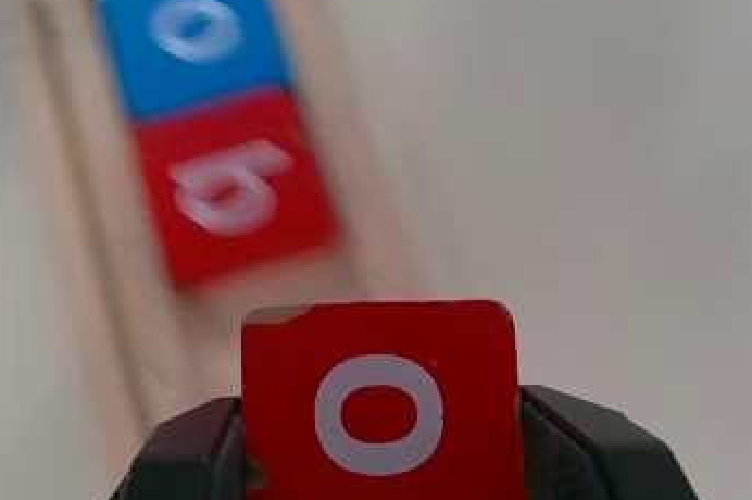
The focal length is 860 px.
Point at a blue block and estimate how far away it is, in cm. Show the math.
Position in the image: (192, 29)
Edges: (113, 54), (273, 14)
Span in pixels = sqrt((273 - 113)^2 + (54 - 14)^2) = 165 px
Actual span: about 3.3 cm
Depth = focal length * actual span / span in pixels = 860 * 3.3 / 165 = 17.2 cm
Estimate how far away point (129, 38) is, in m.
0.174
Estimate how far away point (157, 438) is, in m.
0.087
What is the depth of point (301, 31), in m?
0.177
